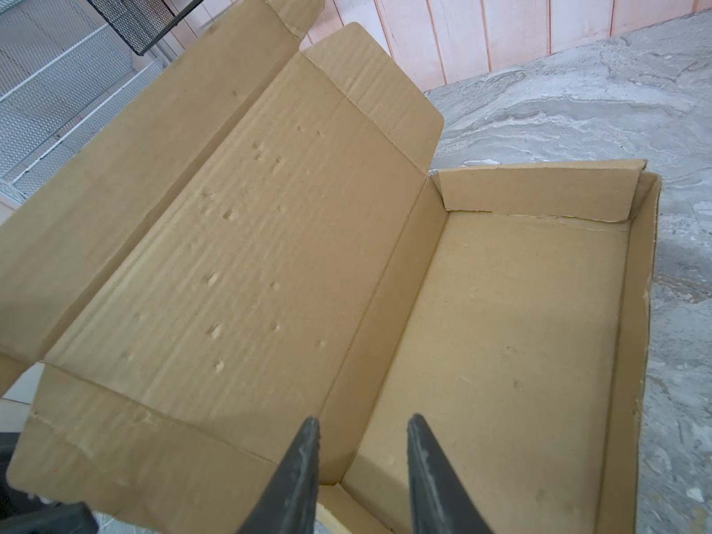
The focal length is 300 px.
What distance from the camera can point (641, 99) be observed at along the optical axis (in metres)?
0.293

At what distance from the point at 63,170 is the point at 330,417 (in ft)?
0.729

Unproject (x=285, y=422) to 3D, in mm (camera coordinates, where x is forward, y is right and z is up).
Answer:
(214, -50, -102)

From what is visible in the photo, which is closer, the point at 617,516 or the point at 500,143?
the point at 617,516

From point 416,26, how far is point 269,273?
440mm

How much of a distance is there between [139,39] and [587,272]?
713 mm

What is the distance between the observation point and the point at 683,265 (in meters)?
0.207

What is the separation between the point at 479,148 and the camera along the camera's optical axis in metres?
0.368

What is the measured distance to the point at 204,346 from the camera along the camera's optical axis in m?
0.194

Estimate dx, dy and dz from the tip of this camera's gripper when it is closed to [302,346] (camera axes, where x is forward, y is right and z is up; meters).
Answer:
(0.131, -0.040, -0.007)

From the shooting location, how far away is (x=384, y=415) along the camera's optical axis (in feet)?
0.837

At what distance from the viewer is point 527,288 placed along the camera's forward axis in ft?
0.825

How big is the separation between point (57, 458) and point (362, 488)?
18.6 centimetres

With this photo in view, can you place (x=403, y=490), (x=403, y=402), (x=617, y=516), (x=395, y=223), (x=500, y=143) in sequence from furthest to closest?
1. (x=500, y=143)
2. (x=395, y=223)
3. (x=403, y=402)
4. (x=403, y=490)
5. (x=617, y=516)

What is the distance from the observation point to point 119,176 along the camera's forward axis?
7.08 inches

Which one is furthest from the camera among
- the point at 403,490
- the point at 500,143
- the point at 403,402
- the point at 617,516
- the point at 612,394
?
the point at 500,143

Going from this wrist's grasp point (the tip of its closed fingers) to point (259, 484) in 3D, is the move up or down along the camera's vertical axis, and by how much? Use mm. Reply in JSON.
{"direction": "down", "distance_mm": 85}

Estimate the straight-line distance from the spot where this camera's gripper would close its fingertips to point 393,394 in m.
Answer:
0.177

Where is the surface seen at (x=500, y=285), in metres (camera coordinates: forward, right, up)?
(0.264, 0.128, -0.015)

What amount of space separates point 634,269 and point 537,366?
0.298ft

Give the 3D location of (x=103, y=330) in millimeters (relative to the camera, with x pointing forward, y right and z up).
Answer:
(171, -141, -33)

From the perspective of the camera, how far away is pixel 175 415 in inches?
7.19

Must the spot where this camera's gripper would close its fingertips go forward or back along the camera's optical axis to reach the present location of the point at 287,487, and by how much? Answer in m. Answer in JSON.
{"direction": "back", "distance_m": 0.029}

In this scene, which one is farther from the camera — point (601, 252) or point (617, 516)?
point (601, 252)

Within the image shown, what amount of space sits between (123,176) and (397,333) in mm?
232

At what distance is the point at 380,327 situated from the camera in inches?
10.59
